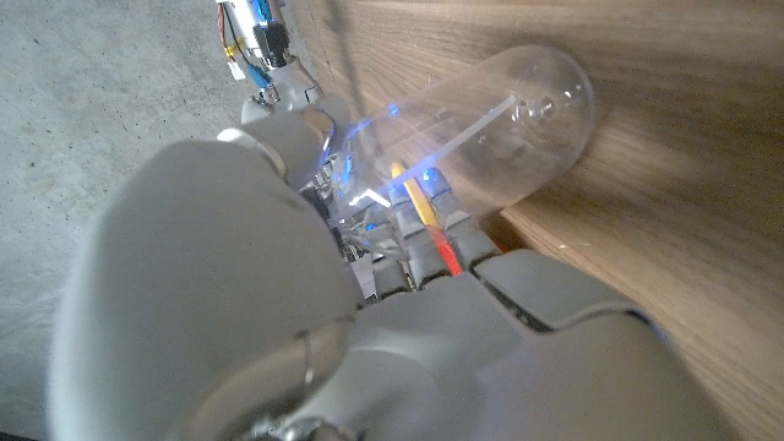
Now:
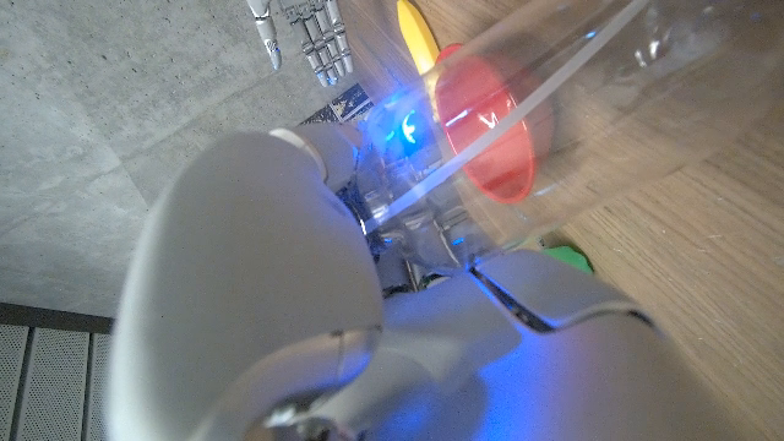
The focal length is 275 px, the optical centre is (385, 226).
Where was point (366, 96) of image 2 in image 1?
hidden
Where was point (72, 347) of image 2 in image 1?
out of view
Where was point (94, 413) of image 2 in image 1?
out of view
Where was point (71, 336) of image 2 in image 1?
out of view
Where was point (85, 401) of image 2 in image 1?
out of view
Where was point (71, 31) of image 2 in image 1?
[110, 164]
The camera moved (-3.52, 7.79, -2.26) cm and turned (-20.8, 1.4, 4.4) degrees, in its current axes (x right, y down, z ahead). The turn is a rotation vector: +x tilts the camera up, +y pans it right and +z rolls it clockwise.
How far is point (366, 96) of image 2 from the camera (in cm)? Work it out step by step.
Match in image 1: hidden, so can't triangulate
Estimated depth ~ 100.4 cm
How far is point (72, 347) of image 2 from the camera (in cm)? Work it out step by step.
Match in image 1: out of view, so can't triangulate
Estimated depth ~ 114.7 cm
